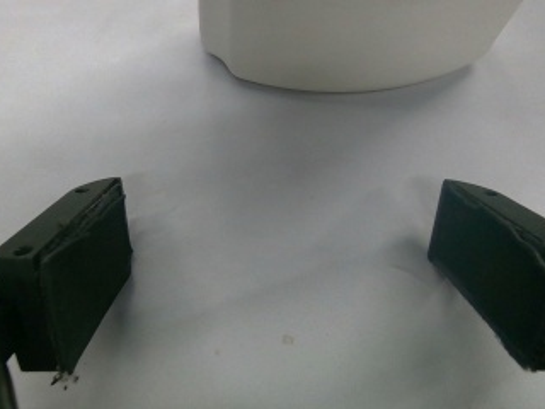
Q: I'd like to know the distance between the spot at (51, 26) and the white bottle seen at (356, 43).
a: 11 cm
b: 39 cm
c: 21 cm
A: a
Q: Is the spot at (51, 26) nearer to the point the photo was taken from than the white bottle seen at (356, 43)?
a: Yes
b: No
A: b
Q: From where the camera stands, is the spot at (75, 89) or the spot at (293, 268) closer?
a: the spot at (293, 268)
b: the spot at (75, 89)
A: a
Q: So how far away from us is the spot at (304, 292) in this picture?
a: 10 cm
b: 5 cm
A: a
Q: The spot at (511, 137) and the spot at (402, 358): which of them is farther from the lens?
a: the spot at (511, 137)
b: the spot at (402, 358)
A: a
